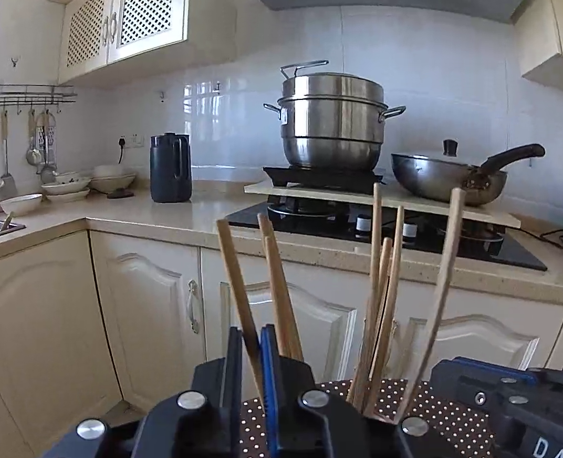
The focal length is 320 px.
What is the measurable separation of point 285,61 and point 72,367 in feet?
4.244

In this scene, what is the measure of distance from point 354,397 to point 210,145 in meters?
1.263

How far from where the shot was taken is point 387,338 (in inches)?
7.40

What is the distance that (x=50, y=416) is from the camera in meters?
0.672

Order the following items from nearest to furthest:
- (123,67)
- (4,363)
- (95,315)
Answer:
(4,363), (95,315), (123,67)

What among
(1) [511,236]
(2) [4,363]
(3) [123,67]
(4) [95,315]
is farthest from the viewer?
(3) [123,67]

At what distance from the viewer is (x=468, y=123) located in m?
0.940

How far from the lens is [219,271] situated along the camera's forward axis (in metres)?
0.703

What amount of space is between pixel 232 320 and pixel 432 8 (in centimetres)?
121.8

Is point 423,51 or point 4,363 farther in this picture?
point 423,51

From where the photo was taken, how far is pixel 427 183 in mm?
691

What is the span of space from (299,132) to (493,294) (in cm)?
57.1

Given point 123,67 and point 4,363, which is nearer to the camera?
point 4,363

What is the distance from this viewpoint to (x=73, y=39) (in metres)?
1.039

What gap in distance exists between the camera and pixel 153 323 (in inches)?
32.68

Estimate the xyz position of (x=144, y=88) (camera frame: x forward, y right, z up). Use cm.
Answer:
(133.4, -62.7, 68.3)

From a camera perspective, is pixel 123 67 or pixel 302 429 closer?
pixel 302 429

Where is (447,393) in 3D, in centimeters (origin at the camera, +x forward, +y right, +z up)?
(12.5, 8.1, -7.5)

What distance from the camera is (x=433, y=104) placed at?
0.971 meters

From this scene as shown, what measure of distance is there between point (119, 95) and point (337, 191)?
50.27 inches

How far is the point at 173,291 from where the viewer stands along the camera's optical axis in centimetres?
76.7

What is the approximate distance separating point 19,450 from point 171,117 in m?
1.425

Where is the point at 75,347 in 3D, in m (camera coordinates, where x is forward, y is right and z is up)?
(0.796, -0.625, -0.356)
